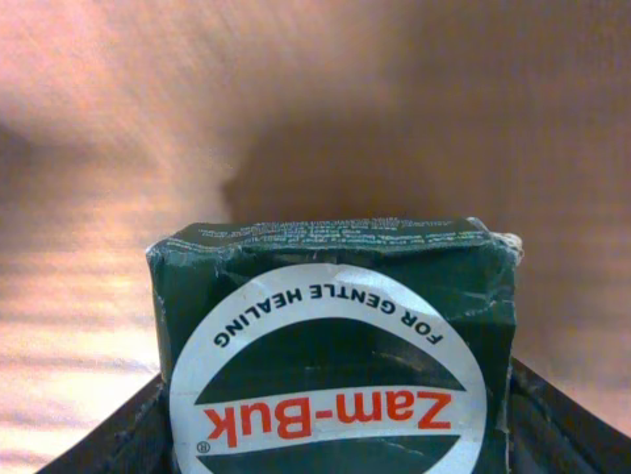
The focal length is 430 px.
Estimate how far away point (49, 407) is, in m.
0.118
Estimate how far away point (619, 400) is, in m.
0.108
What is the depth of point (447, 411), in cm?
7.3
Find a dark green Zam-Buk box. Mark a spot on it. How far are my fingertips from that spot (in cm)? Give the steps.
Where the fingertips would meet: pixel (319, 392), depth ≈ 9.5 cm
Dark green Zam-Buk box: pixel (338, 321), depth ≈ 7.1 cm
Ahead = object depth − fingertip depth = 7.1 − 9.5 = -2.4 cm
Right of the fingertips ≈ 0.3 cm
Down from the fingertips ≈ -2.0 cm
Distance = √(ahead² + right² + down²) = √((-2.4)² + 0.3² + (-2.0)²) = 3.1 cm
